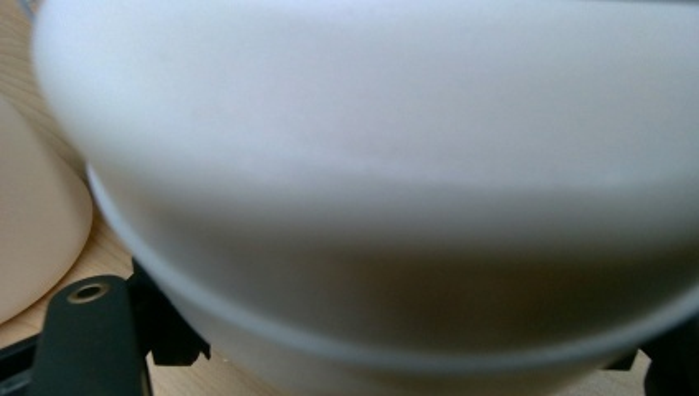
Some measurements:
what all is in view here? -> A big blurry white rounded object, a cream rounded object at the left, black gripper parts and a wood-grain surface.
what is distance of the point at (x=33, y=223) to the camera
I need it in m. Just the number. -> 0.129
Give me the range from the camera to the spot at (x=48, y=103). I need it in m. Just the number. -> 0.213
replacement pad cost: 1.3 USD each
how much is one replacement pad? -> 1.3 USD
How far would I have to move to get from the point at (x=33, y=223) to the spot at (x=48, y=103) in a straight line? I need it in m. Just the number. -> 0.126
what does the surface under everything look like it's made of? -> light wood
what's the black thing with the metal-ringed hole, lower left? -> part of the gripper, likely a finger
